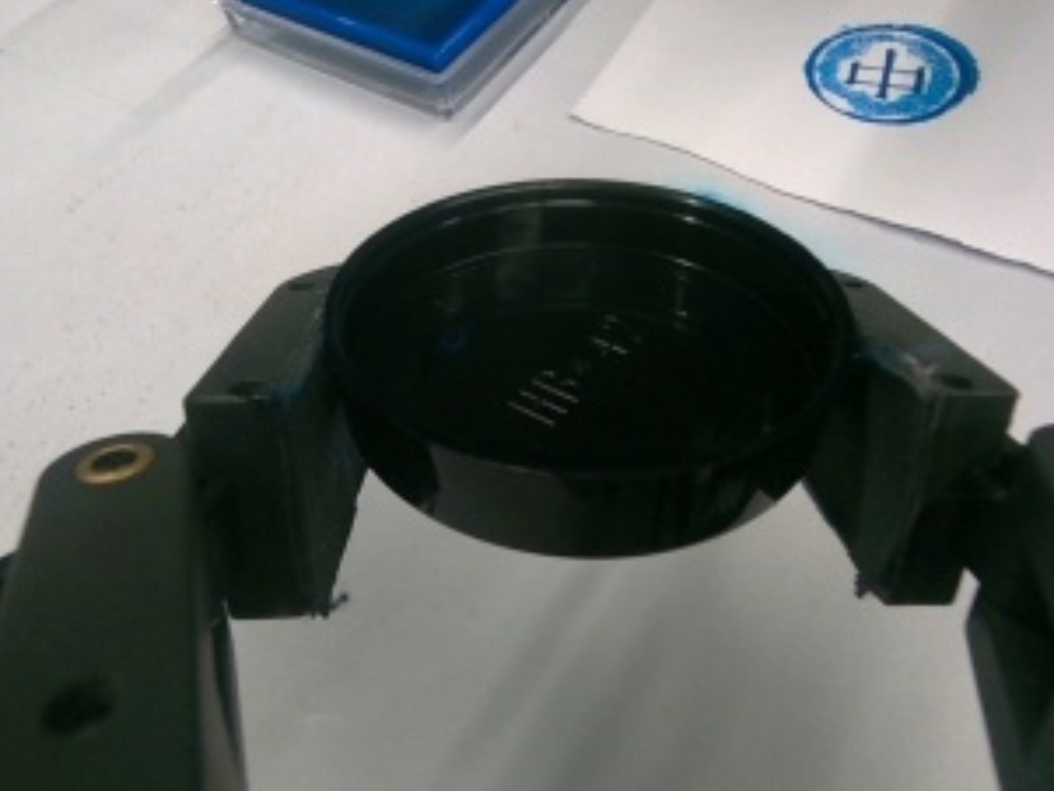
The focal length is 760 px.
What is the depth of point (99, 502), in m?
0.062
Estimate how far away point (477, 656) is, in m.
0.134
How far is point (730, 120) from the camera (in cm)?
19.8
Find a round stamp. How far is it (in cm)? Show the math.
Position in the image: (891, 71)
Endpoints: (807, 75), (978, 75)
Apparent size = 978 - 807 = 171 px
True size ≈ 4.4 cm
Depth = focal length × true size / apparent size = 760 × 4.4 / 171 = 19.6 cm
